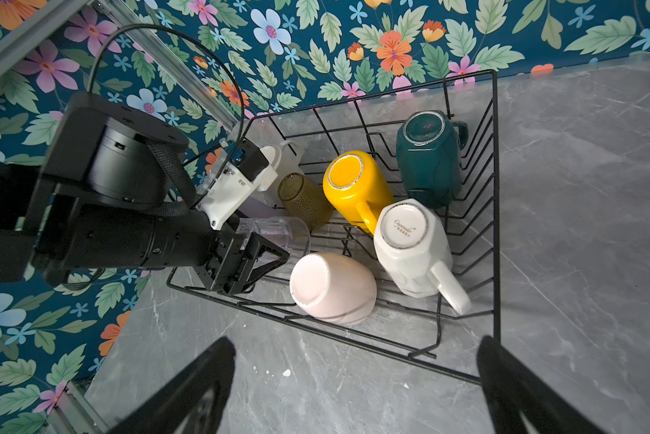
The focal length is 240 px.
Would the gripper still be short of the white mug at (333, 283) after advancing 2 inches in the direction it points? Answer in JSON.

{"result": true}

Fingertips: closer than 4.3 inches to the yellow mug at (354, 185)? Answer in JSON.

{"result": false}

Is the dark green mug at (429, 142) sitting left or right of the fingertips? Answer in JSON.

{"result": "right"}

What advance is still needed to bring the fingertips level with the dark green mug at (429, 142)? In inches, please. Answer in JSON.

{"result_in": 8}

